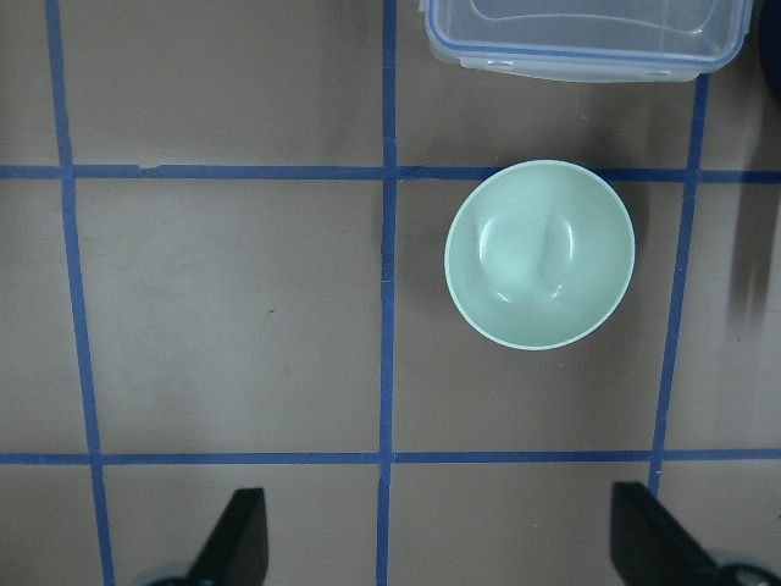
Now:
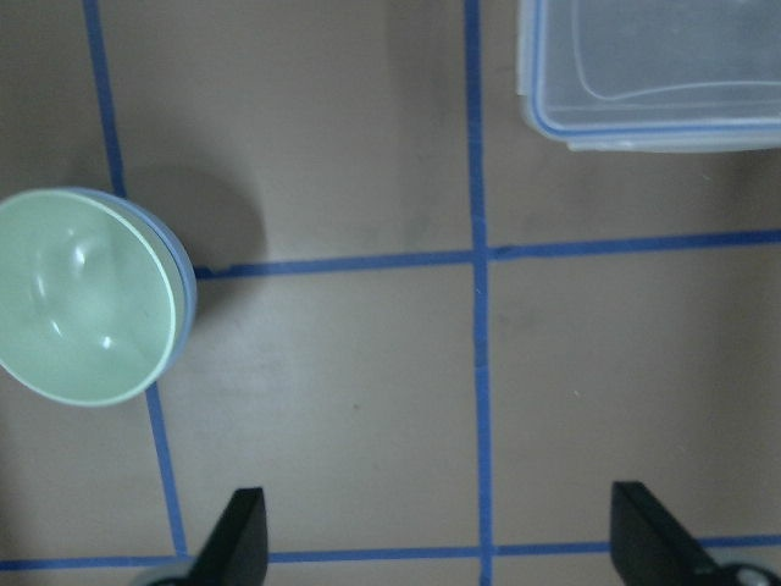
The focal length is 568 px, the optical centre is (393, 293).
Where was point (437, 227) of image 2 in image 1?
[353, 145]
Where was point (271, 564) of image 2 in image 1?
[181, 465]
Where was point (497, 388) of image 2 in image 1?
[400, 299]
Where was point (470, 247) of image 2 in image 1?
[381, 165]
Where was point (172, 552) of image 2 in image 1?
[85, 450]
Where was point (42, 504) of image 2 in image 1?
out of view
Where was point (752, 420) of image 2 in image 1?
[623, 341]
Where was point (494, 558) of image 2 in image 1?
[393, 465]
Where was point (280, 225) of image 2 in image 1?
[209, 132]
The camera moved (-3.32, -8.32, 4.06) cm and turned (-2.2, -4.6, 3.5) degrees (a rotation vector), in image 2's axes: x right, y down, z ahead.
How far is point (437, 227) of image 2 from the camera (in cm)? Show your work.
Same point in image 1: (353, 145)
Lens distortion: small
With the camera's turn undone = (353, 145) rotated by (2.2, 4.6, -3.5) degrees = (389, 123)
Disparity in y = 123 - 227 = -104 px
Pixels from centre = 123 - 293 = -170 px
Depth = (focal length × move down - pixels from centre × move ahead) / disparity = (568 × (-8.32) - (-170) × 4.06) / (-104) = (-4725.76 - (-690.2)) / (-104) = -4035.56 / (-104) = 38.8 cm
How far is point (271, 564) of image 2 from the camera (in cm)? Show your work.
Same point in image 1: (181, 465)
Lens distortion: small
With the camera's turn undone = (181, 465) rotated by (2.2, 4.6, -3.5) degrees = (243, 448)
Disparity in y = 448 - 564 = -116 px
Pixels from centre = 448 - 293 = 155 px
Depth = (focal length × move down - pixels from centre × move ahead) / disparity = (568 × (-8.32) - 155 × 4.06) / (-116) = (-4725.76 - 629.3) / (-116) = -5355.06 / (-116) = 46.2 cm
